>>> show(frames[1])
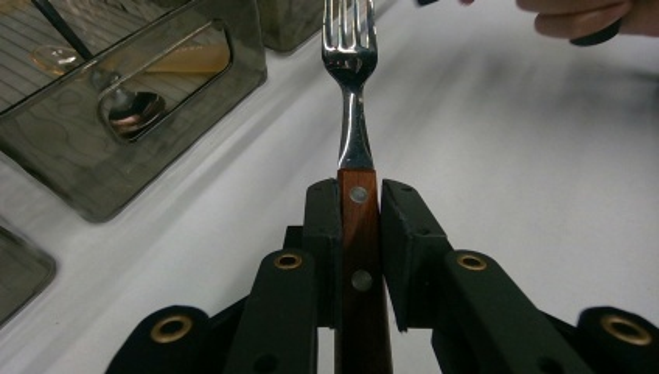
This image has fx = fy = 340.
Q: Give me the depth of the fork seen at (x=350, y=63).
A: It's roughly 124 mm from the lens.
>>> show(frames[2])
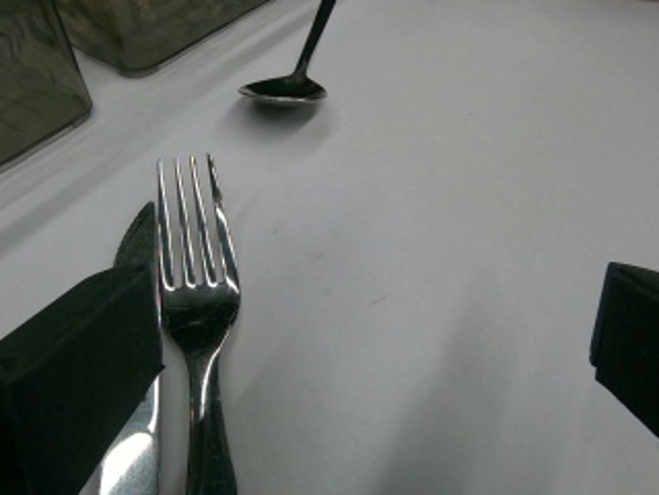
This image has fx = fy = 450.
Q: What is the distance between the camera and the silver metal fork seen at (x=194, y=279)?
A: Somewhere near 140 mm.
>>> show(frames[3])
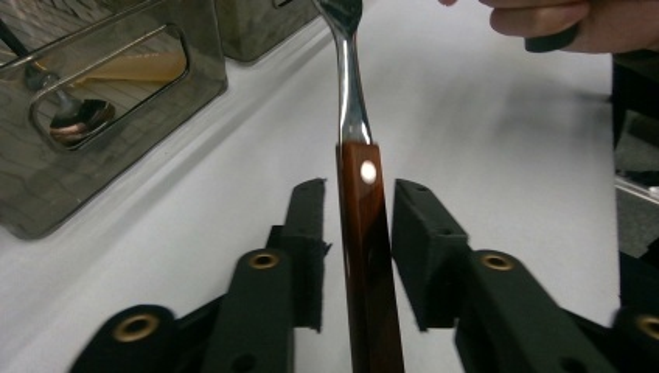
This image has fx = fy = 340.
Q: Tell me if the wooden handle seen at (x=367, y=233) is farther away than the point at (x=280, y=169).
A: No.
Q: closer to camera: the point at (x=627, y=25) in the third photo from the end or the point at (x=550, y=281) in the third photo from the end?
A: The point at (x=550, y=281) in the third photo from the end is closer.
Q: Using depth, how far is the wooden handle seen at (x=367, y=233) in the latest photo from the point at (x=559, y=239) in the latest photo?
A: Close to 154 mm.
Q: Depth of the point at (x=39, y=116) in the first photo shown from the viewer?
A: 126 mm.
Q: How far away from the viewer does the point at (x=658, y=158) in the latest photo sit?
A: Its depth is about 1050 mm.
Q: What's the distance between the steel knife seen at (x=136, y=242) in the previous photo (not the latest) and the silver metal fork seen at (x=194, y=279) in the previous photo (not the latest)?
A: ~23 mm
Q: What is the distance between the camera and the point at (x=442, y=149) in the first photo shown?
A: Estimated at 213 mm.
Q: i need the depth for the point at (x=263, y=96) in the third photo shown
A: Around 238 mm.
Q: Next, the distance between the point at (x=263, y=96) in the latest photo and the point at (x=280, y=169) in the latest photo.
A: It comes to 68 mm.
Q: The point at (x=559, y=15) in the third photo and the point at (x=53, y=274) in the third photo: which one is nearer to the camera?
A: The closer one is the point at (x=53, y=274) in the third photo.
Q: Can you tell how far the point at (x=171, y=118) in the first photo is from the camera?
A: Maybe 184 mm.
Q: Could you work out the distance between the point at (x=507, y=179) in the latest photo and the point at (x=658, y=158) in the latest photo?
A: Straight line: 1245 mm.
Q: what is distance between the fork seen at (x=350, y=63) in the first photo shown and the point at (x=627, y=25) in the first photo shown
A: Roughly 197 mm in a straight line.
